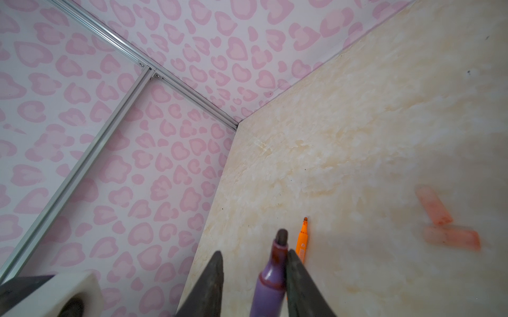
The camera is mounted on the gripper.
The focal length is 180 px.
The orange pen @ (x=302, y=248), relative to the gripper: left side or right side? right
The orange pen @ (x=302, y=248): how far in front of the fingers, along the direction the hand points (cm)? 13.2
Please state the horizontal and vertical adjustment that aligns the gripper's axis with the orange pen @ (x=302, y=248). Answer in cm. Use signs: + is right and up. (8.3, -16.0)
